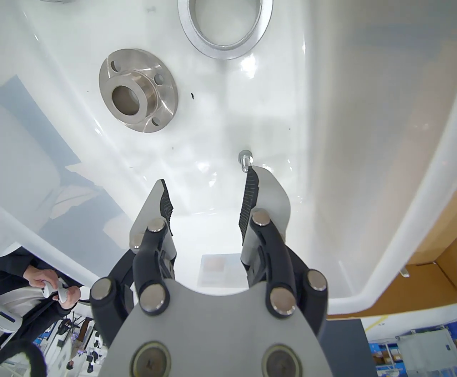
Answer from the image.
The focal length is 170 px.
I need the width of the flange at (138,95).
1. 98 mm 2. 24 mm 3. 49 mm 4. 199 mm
3
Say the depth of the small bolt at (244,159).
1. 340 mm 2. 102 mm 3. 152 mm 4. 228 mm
3
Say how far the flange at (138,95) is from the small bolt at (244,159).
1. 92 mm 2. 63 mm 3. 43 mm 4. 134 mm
1
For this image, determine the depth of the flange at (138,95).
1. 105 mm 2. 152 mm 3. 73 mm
1
